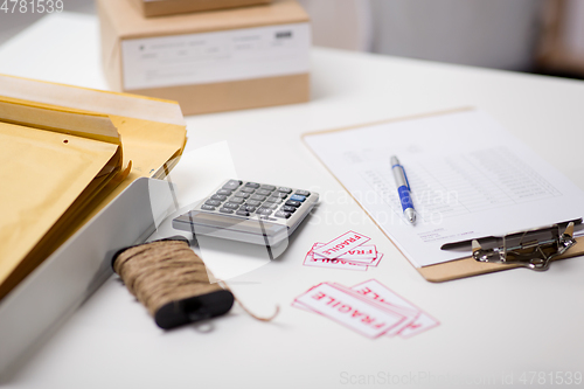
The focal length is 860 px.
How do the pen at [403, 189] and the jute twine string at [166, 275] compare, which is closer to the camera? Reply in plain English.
The closer one is the jute twine string.
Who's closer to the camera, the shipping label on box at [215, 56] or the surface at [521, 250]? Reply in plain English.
Pretty sure it's the surface at [521, 250].
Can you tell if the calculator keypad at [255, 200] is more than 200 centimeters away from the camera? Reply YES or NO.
NO
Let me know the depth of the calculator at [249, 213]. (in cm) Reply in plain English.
93.7 centimeters.
